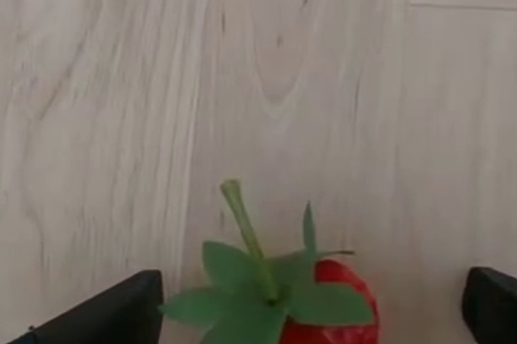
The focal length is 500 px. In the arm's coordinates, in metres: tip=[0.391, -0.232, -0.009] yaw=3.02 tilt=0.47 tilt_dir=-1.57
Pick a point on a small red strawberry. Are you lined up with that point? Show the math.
Small red strawberry: at (293, 332)
Going straight down, the gripper lands at: (315, 288)
Gap right in the image ≈ -0.004 m
Gap up in the image ≈ -0.005 m
Image right, in the arm's axes = (cos(yaw), sin(yaw)) = (cos(3.02), sin(3.02)) = (-0.993, 0.121)
Image up, in the arm's axes = (-sin(yaw), cos(yaw)) = (-0.121, -0.993)
Move = gap right * image right + gap up * image up = -0.004 * (-0.993, 0.121) + (-0.005) * (-0.121, -0.993) = (0.005, 0.004) m
Target = tip + move = (0.391, -0.232) + (0.005, 0.004) = (0.396, -0.228) m
Distance to move = sqrt(0.005^2 + 0.004^2) = 0.006 m
Lined up (within 0.02 m)? 0.006 < 0.02, so yes
